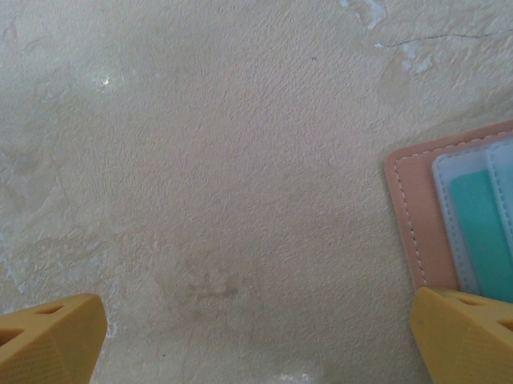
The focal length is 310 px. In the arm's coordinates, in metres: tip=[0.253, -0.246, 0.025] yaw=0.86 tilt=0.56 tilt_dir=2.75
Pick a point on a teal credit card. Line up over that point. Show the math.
Teal credit card: pixel (473, 195)
Going straight down, the gripper lands at: (262, 293)
Error right in the image ≈ 0.063 m
Error up in the image ≈ 0.033 m
Image right, in the arm's axes = (cos(yaw), sin(yaw)) = (cos(0.86), sin(0.86)) = (0.652, 0.758)
Image up, in the arm's axes = (-sin(yaw), cos(yaw)) = (-0.758, 0.652)
Move = error right * image right + error up * image up = 0.063 * (0.652, 0.758) + 0.033 * (-0.758, 0.652) = (0.016, 0.069) m
Goal = tip + move = (0.253, -0.246) + (0.016, 0.069) = (0.269, -0.177) m
Length of the move = sqrt(0.016^2 + 0.069^2) = 0.071 m
Lined up before moving (within 0.02 m)? 0.071 >= 0.02, so no
